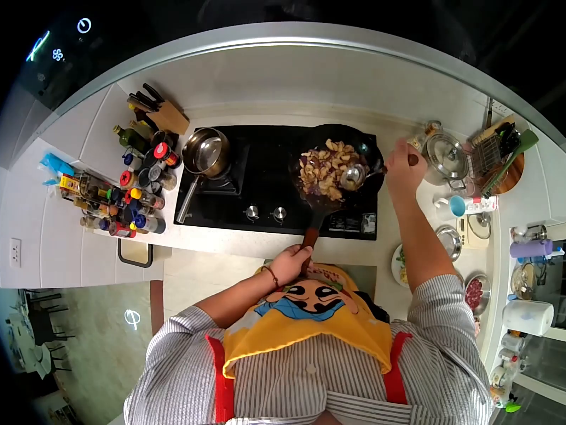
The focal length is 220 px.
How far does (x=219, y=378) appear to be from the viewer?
0.184 m

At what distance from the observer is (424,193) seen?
2.493ft

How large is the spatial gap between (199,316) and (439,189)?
949 mm

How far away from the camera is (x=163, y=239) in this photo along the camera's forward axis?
0.826 meters

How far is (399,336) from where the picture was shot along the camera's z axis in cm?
22.0

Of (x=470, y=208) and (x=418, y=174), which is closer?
(x=418, y=174)

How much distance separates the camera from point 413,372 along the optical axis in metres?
0.162

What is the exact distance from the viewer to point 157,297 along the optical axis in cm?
170.7

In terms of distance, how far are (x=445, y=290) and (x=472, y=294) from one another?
26.51 inches

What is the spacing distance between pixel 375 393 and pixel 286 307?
179 millimetres

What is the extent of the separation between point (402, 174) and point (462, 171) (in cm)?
62.3

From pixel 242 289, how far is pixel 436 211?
79.0 cm

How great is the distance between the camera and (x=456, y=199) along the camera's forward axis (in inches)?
25.12

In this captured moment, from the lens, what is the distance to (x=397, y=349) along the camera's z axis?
0.193m

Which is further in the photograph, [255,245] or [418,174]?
[255,245]

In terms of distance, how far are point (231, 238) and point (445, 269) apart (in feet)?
2.196

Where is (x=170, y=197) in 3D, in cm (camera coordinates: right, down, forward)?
(-48.6, -7.1, 85.0)

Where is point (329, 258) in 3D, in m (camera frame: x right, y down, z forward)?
(0.158, 0.156, 0.729)

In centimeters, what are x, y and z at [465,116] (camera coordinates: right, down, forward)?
(81.0, -47.2, 67.2)

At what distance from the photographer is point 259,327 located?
247mm
